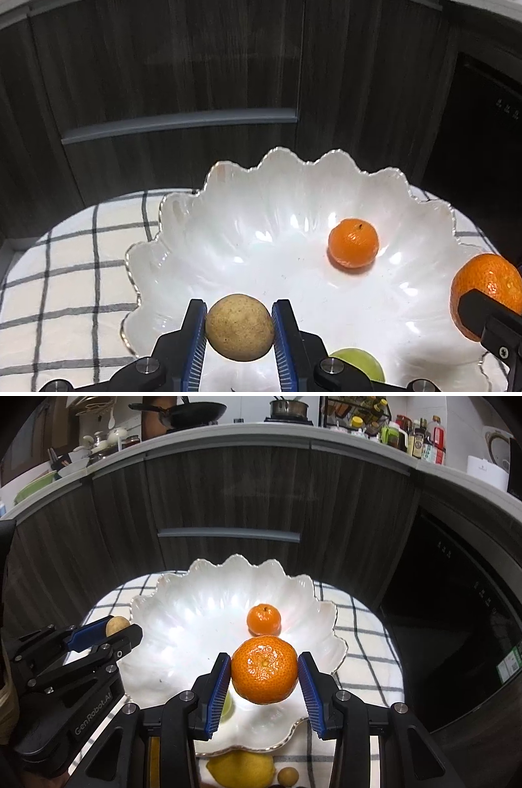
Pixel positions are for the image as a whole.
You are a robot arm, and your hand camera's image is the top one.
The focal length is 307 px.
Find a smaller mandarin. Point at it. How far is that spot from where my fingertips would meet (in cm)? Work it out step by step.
Where the fingertips would meet: pixel (238, 310), depth ≈ 13.1 cm
Smaller mandarin: pixel (353, 241), depth ≈ 25.6 cm
Ahead = object depth - fingertip depth = 25.6 - 13.1 = 12.5 cm
Right of the fingertips ≈ 10.0 cm
Down from the fingertips ≈ -2.5 cm
Straight-line distance = √(ahead² + right² + down²) = √(12.5² + 10.0² + (-2.5)²) = 16.2 cm
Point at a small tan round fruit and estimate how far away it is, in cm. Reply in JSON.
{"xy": [238, 327], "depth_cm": 10.5}
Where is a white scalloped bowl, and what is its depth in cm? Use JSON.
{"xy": [282, 196], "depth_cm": 30.6}
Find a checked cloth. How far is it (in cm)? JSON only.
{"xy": [54, 290], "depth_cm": 26.6}
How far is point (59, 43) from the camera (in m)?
0.490
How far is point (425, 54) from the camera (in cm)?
55.9
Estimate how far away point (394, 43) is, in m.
0.547
